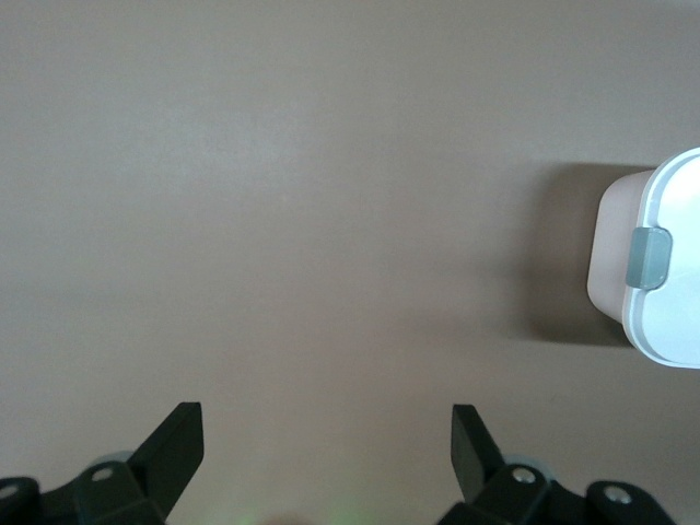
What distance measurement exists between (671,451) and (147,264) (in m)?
0.828

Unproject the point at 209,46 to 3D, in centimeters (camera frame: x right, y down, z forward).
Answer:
(-19.2, -29.4, 56.1)

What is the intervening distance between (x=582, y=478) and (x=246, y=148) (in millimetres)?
701

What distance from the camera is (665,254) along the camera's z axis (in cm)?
44.0

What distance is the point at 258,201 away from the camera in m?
0.592

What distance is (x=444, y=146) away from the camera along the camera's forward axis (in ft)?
1.891

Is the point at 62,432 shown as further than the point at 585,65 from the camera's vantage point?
Yes

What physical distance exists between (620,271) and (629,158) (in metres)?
0.188

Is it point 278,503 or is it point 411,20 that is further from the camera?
point 278,503

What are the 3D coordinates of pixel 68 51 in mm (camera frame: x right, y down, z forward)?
(-383, -289, 565)

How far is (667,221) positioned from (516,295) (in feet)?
0.696

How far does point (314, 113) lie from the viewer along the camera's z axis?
572 mm

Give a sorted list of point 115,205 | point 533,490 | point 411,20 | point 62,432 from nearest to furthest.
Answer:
point 533,490
point 411,20
point 115,205
point 62,432

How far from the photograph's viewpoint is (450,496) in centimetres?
65.5

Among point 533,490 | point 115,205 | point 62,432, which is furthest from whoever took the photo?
point 62,432

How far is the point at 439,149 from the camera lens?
0.577 metres

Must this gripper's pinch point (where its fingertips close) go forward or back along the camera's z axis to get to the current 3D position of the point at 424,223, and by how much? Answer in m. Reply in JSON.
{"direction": "forward", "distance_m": 0.429}

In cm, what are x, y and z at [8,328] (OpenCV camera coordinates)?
(-51.4, 9.1, 62.5)

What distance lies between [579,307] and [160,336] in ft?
2.009

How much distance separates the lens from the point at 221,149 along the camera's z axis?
58.1 cm

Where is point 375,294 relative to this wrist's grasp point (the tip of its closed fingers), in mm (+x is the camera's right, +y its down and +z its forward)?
(42, -23, 445)

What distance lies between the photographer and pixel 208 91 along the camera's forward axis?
0.570 m

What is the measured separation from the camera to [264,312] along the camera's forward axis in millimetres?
616

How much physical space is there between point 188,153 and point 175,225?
102 millimetres

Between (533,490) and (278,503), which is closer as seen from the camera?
(533,490)

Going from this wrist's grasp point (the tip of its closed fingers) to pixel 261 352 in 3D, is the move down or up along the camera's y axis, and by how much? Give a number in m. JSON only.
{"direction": "down", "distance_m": 0.064}

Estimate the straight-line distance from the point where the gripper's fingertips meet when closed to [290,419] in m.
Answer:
0.513
